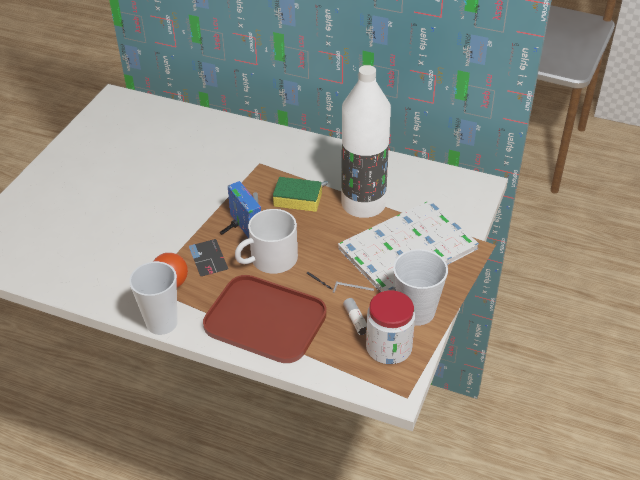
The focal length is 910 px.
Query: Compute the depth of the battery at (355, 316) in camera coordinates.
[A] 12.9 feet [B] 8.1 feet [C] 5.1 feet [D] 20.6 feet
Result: [C] 5.1 feet
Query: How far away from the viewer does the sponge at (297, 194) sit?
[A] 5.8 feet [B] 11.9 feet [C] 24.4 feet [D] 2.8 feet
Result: [A] 5.8 feet
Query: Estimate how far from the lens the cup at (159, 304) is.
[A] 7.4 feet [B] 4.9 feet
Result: [B] 4.9 feet
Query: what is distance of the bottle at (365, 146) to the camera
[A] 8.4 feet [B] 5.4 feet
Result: [B] 5.4 feet
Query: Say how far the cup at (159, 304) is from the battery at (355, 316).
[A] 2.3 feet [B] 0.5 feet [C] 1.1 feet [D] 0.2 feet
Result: [C] 1.1 feet
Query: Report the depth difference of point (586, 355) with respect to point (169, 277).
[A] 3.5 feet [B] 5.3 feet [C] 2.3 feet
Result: [A] 3.5 feet
